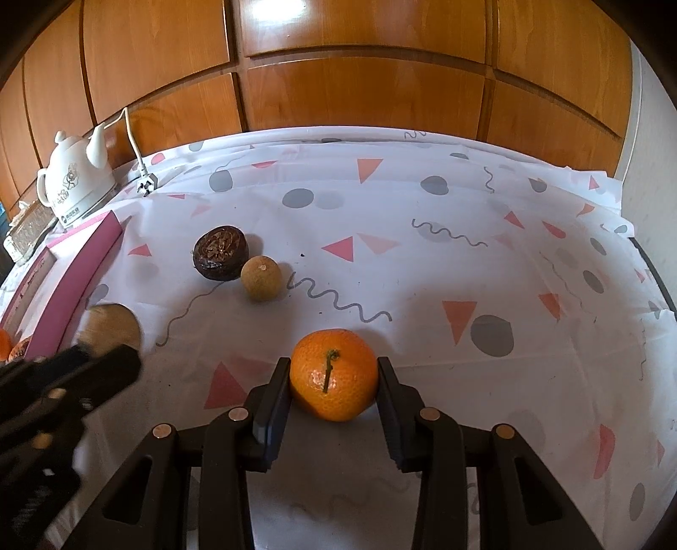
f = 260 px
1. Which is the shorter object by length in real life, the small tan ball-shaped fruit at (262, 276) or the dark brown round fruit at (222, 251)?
the small tan ball-shaped fruit
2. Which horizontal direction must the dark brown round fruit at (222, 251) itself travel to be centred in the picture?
right
